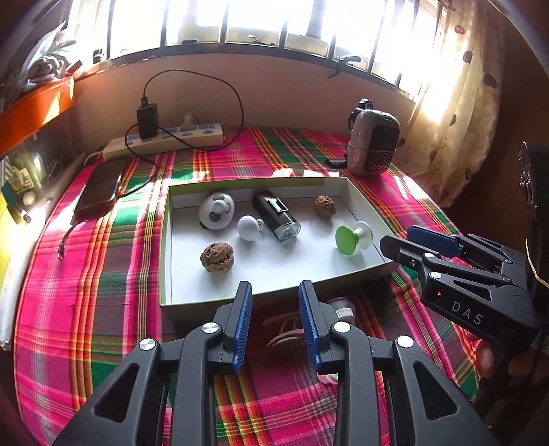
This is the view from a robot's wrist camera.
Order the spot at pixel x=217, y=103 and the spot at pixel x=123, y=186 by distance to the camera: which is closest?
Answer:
The spot at pixel x=123, y=186.
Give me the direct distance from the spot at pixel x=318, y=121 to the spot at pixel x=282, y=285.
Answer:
About 50.5 centimeters.
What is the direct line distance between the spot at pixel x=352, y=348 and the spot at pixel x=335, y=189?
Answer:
About 26.1 centimeters.
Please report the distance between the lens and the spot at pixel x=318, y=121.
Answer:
About 52.6 centimeters.
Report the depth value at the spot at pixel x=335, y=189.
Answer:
About 29.7 centimeters.
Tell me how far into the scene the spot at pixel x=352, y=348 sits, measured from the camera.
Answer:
About 6.5 centimeters.
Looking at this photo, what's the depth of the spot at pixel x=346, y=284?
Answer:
About 18.7 centimeters.
